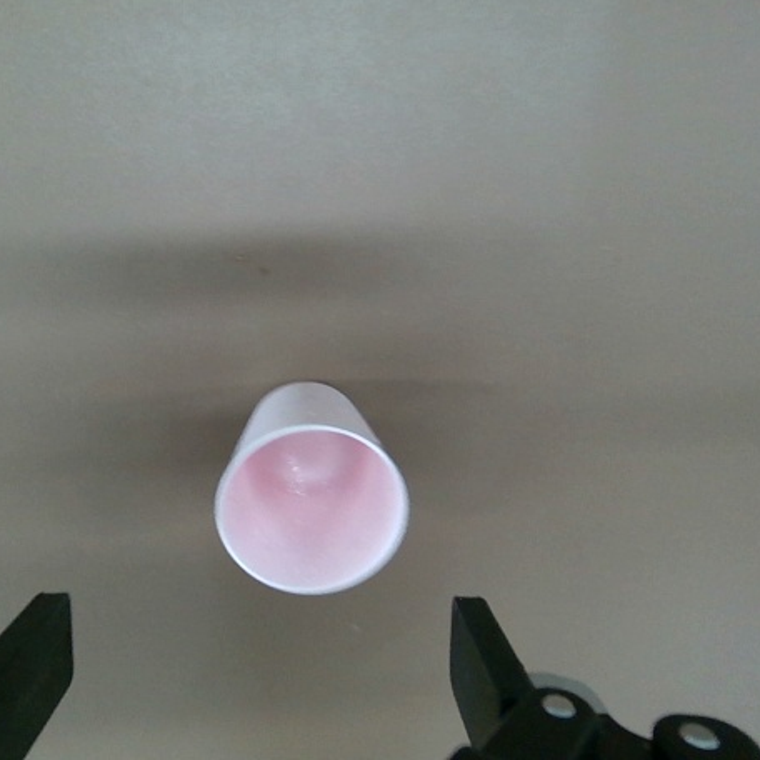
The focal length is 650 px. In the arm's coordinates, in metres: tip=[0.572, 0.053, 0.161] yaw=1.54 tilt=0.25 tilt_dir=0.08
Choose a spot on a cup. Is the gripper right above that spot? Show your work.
Cup: at (312, 495)
Where the gripper would land: (273, 411)
Offset right in the picture ~ 0.017 m
Offset up in the picture ~ -0.057 m
Picture right, in the arm's axes = (cos(yaw), sin(yaw)) = (cos(1.54), sin(1.54)) = (0.031, 1.000)
Picture up, in the arm's axes = (-sin(yaw), cos(yaw)) = (-1.000, 0.031)
Move = offset right * picture right + offset up * picture up = 0.017 * (0.031, 1.000) + (-0.057) * (-1.000, 0.031) = (0.058, 0.015) m
Target = tip + move = (0.572, 0.053) + (0.058, 0.015) = (0.630, 0.068) m
Distance to move = sqrt(0.058**2 + 0.015**2) = 0.060 m
Lined up (within 0.02 m)? 0.060 >= 0.02, so no
